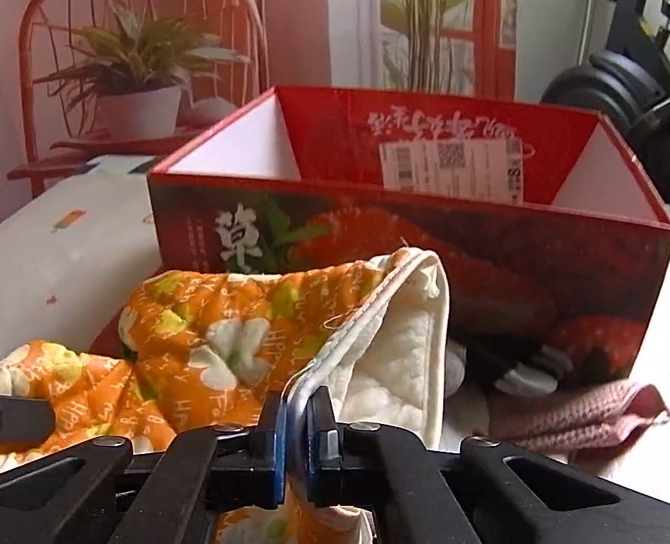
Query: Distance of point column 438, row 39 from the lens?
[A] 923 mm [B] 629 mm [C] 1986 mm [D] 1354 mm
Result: [A] 923 mm
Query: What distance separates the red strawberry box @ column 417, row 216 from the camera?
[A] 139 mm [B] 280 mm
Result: [B] 280 mm
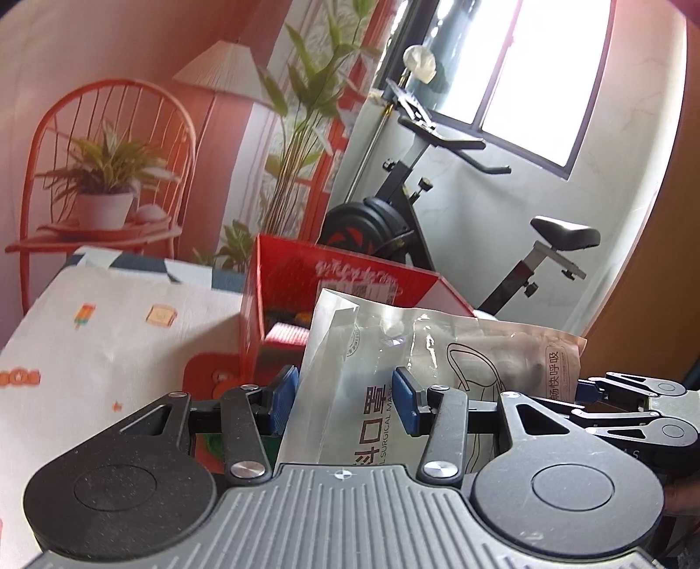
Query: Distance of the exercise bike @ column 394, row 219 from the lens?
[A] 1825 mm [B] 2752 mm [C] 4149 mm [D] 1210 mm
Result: [D] 1210 mm
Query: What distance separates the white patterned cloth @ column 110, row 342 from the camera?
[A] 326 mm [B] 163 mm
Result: [A] 326 mm
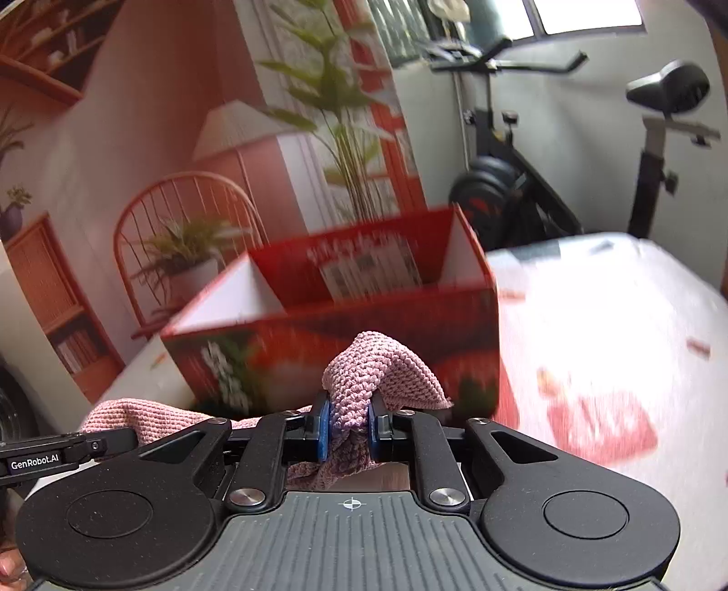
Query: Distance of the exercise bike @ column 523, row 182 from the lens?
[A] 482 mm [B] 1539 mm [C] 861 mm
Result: [C] 861 mm
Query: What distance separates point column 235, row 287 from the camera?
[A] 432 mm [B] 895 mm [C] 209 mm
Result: [A] 432 mm
